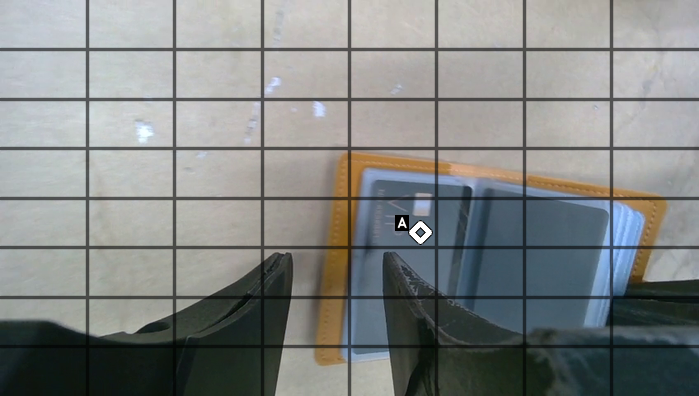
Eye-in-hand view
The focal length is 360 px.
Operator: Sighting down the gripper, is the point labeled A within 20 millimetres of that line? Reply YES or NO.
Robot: NO
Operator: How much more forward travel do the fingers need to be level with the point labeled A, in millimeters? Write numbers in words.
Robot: twenty-five millimetres
